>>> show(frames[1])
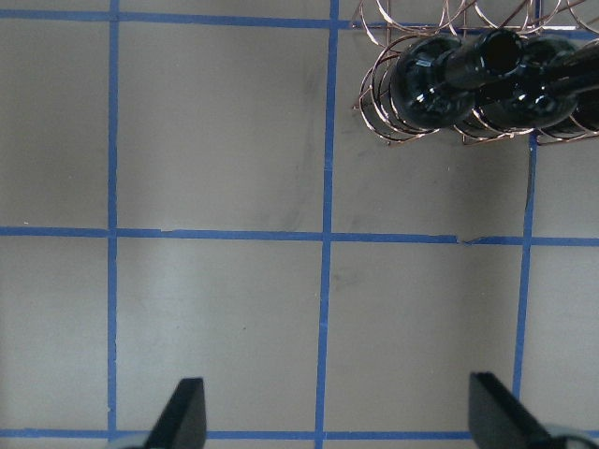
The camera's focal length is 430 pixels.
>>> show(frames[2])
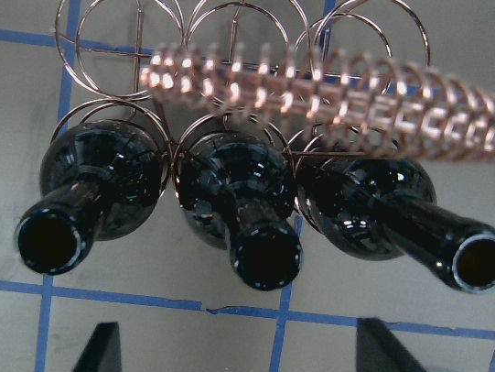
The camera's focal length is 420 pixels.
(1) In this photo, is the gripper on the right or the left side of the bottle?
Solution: right
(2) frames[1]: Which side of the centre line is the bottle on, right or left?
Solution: right
